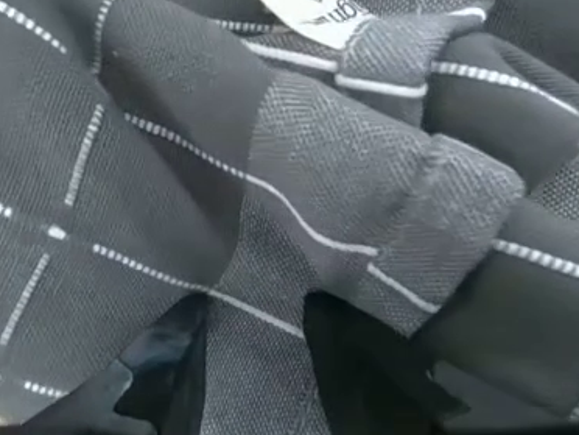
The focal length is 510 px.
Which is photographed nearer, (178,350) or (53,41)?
(178,350)

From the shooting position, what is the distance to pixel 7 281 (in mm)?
107

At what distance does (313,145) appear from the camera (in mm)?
95

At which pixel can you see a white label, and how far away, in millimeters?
[305, 2], 104 millimeters

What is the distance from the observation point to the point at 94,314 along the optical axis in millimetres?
109

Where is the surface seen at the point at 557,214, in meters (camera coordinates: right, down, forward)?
(0.051, -0.001, 0.106)

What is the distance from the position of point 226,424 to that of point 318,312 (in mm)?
33

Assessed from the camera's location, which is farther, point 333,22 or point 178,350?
point 333,22

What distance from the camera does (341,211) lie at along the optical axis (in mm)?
96

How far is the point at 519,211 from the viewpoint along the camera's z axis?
0.098m

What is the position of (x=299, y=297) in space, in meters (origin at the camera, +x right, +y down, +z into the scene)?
(0.002, 0.016, 0.106)

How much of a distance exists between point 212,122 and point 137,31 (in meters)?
0.024

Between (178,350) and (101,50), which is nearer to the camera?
(178,350)

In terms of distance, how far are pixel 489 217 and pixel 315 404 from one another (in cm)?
4.9

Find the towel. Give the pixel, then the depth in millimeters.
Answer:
(251, 297), 107 millimeters

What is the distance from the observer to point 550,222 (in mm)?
99

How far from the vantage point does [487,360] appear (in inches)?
3.92

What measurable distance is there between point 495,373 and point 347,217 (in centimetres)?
4.0

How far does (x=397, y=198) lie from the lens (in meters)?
0.094
